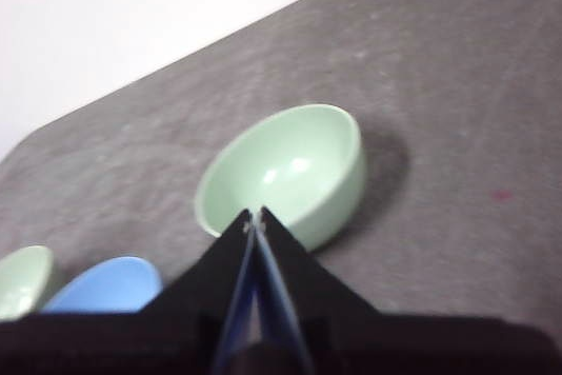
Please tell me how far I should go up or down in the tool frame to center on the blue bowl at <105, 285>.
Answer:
Down 18.0 centimetres.
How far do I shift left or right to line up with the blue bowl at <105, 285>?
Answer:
Left 11.8 centimetres.
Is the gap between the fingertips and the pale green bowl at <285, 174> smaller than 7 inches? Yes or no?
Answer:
No.
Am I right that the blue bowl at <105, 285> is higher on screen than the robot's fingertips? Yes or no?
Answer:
No.
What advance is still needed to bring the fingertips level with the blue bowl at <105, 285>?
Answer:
19.1 centimetres.
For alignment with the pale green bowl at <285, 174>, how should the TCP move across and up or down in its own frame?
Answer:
Right 2.7 centimetres, then down 11.3 centimetres.
